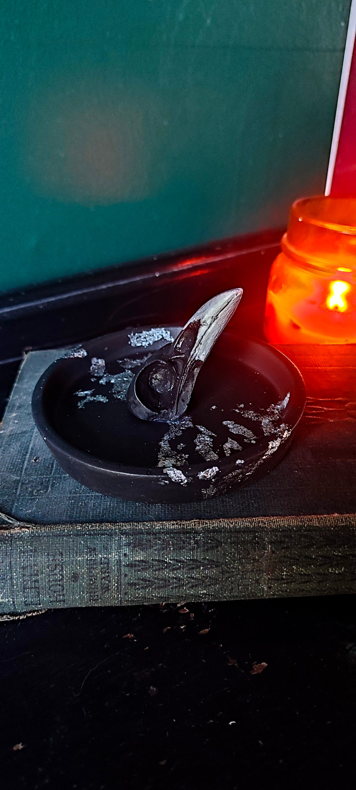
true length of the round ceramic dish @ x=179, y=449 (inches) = 4.5
